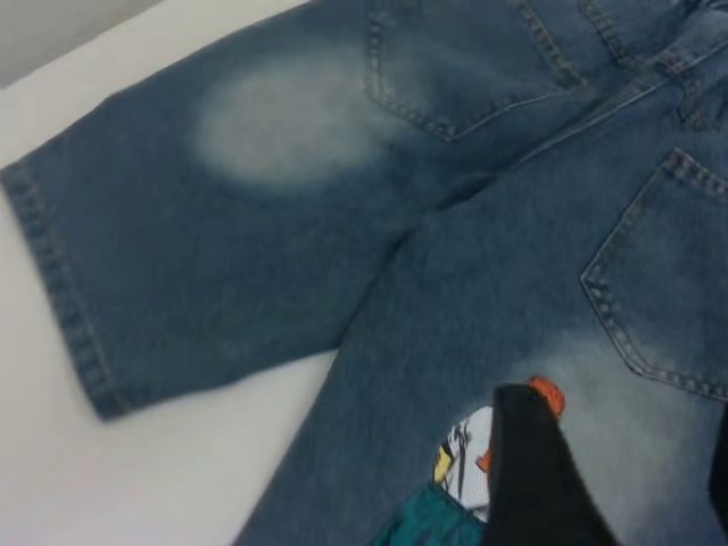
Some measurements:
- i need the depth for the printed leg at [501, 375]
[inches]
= 15.6
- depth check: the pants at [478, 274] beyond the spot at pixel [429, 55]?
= Nope
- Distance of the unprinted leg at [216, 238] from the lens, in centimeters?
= 43.1
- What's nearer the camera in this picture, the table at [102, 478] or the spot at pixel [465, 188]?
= table at [102, 478]
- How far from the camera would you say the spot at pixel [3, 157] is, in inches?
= 18.1
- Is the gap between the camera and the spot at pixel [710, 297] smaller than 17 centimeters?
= Nope
